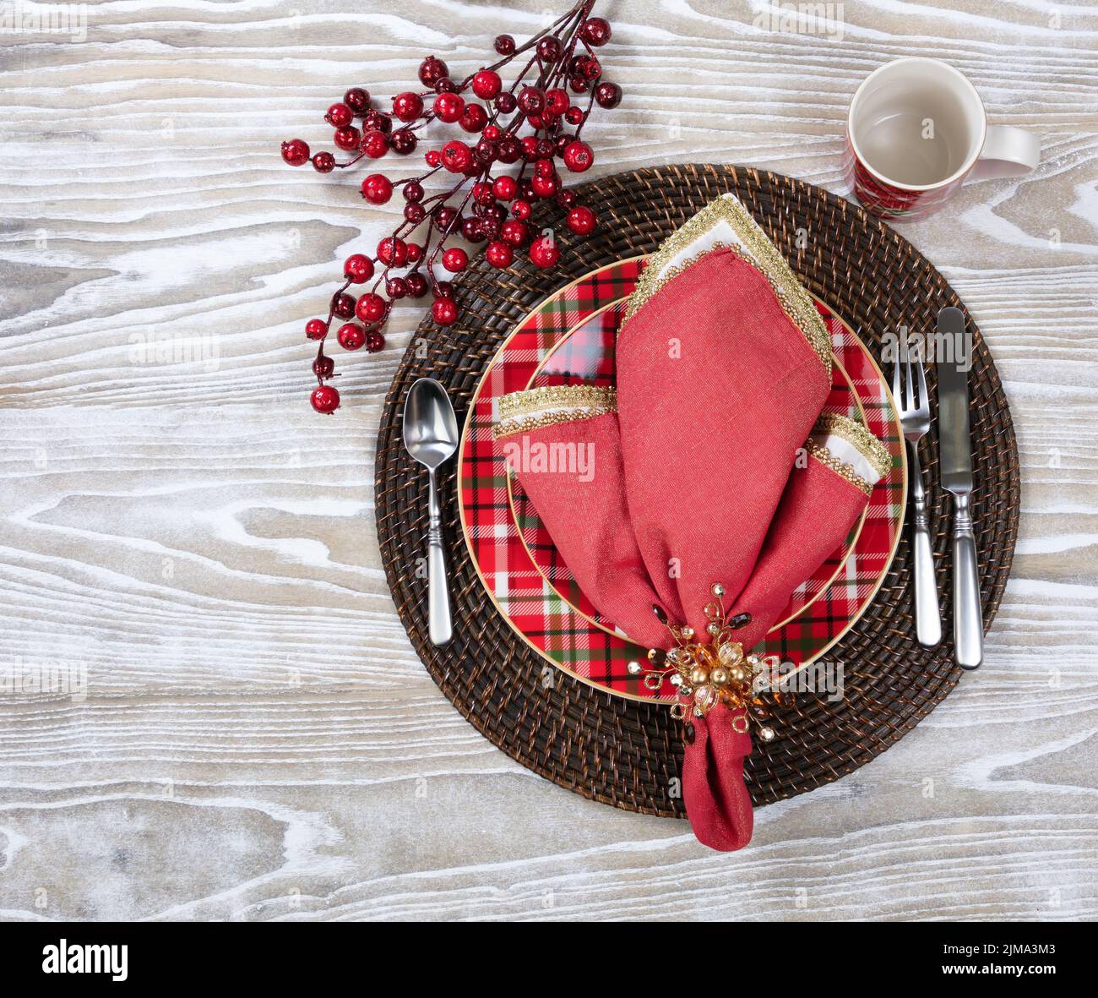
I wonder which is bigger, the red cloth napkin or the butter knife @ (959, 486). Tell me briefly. I'd go with the red cloth napkin.
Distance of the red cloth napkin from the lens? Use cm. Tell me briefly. 60.1 centimeters.
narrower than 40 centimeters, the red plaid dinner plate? Yep
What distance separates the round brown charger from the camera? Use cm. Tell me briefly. The depth is 68.5 centimeters.
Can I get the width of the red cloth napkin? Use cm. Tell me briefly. Around 20.3 centimeters, I'd say.
